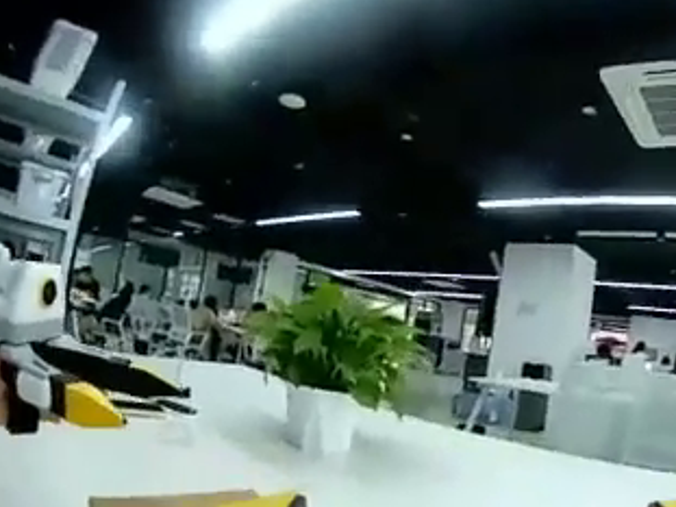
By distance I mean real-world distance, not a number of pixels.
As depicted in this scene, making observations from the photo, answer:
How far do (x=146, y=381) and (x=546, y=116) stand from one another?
3.02 meters

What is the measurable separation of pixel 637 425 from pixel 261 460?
2.992ft

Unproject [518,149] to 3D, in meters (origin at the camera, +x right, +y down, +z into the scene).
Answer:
(1.354, -0.835, 3.282)

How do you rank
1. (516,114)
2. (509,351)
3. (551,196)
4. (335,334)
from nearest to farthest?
(335,334) → (516,114) → (551,196) → (509,351)

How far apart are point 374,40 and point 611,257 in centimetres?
375.7

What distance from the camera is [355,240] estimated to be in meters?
5.58

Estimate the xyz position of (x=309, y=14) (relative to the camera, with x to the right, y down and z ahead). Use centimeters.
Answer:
(-24.8, -140.7, 246.1)

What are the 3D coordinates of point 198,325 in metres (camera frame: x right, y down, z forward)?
(-1.791, 0.845, 5.563)

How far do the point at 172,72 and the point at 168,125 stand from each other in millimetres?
916

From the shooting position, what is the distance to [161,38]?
9.420ft

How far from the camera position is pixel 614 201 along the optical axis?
3.46 metres

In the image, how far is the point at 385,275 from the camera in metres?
5.46

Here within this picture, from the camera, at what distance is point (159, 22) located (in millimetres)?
2708

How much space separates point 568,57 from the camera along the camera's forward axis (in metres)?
2.16

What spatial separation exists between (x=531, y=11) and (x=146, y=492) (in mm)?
2417

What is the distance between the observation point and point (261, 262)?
576.1 centimetres

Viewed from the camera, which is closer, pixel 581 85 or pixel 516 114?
pixel 581 85

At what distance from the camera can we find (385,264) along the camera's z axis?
5.39 meters

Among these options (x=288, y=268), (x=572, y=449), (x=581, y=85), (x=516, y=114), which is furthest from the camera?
(x=288, y=268)

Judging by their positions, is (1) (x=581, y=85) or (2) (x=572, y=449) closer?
(2) (x=572, y=449)

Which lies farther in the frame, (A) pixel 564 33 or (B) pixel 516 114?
(B) pixel 516 114

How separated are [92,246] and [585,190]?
5984mm

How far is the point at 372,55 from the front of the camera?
2706mm
